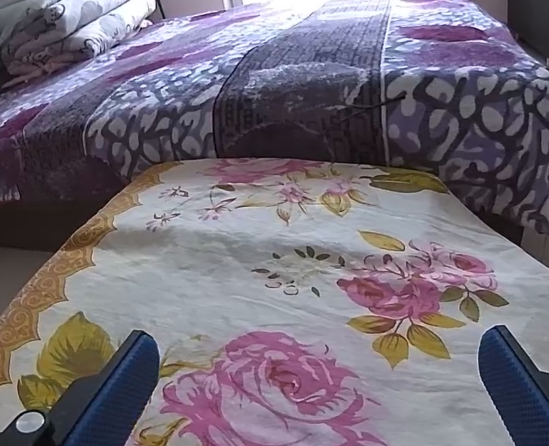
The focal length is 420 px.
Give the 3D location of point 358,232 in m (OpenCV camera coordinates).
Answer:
(0.086, 0.009, 0.422)

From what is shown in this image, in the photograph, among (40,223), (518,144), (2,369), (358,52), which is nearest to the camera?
(2,369)

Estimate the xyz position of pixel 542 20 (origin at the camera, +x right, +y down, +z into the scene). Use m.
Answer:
(1.164, -0.912, 1.398)

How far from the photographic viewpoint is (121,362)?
9.2 centimetres

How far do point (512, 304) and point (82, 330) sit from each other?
1.347 feet

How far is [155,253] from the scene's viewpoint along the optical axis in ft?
1.52

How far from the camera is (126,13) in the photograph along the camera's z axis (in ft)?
5.53

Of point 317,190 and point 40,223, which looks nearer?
point 317,190

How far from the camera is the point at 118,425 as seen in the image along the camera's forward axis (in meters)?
0.08

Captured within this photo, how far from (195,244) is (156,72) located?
0.56 meters

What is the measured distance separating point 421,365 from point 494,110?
38.4 centimetres

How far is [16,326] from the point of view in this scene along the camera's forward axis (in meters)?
0.41

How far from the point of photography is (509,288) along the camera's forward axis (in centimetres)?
32.0

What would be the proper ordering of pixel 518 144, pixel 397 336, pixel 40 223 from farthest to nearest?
1. pixel 40 223
2. pixel 518 144
3. pixel 397 336

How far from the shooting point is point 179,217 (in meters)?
0.50

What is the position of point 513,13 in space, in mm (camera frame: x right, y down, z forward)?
(1315, -1193, 1837)

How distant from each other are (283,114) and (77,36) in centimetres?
135.0

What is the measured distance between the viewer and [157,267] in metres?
0.45

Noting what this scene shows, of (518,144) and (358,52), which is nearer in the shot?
(518,144)

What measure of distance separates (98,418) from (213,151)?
1.948 feet

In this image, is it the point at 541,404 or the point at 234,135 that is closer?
the point at 541,404

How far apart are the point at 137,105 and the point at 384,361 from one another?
24.18 inches

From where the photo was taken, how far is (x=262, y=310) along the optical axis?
0.37 m
